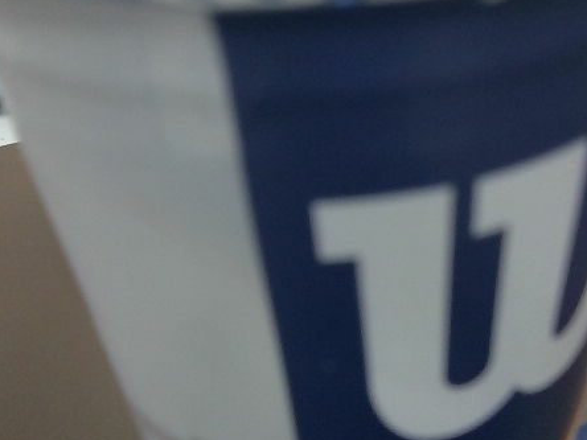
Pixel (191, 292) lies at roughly 114 mm from the camera.
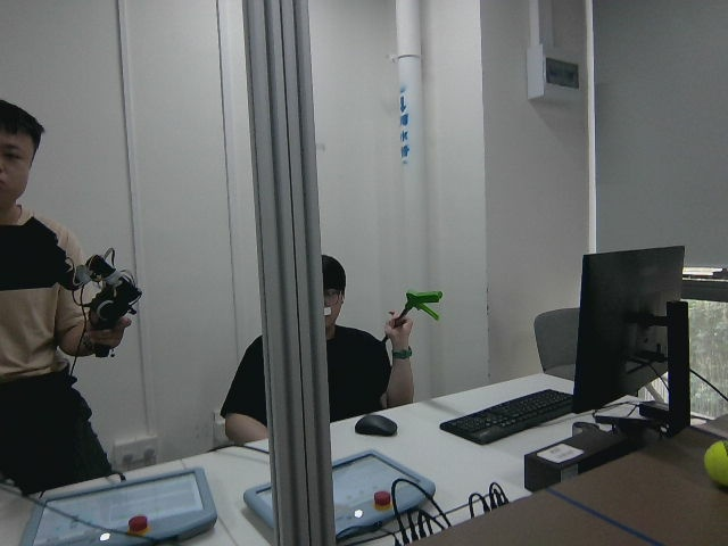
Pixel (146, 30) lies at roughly 2298 mm from the camera.
